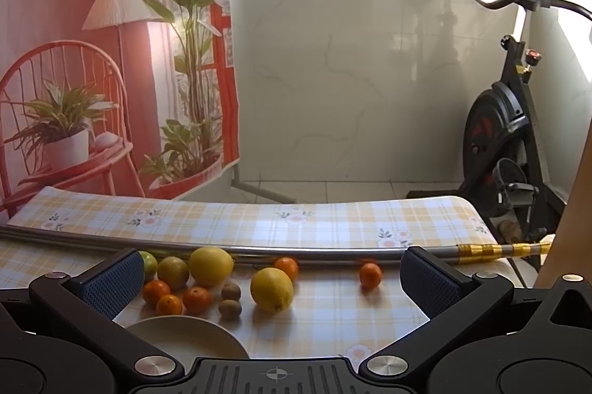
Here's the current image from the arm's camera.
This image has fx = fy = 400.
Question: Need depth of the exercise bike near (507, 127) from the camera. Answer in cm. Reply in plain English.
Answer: In camera coordinates, the exercise bike near (507, 127) has a depth of 109.8 cm.

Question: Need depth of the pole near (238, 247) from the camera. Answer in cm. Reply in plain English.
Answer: In camera coordinates, the pole near (238, 247) has a depth of 58.7 cm.

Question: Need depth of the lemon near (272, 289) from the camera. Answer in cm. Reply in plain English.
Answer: In camera coordinates, the lemon near (272, 289) has a depth of 48.3 cm.

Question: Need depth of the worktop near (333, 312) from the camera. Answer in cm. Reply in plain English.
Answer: In camera coordinates, the worktop near (333, 312) has a depth of 49.7 cm.

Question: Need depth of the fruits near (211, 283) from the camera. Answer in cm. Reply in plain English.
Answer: In camera coordinates, the fruits near (211, 283) has a depth of 53.7 cm.

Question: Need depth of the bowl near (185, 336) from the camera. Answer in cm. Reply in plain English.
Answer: In camera coordinates, the bowl near (185, 336) has a depth of 45.1 cm.

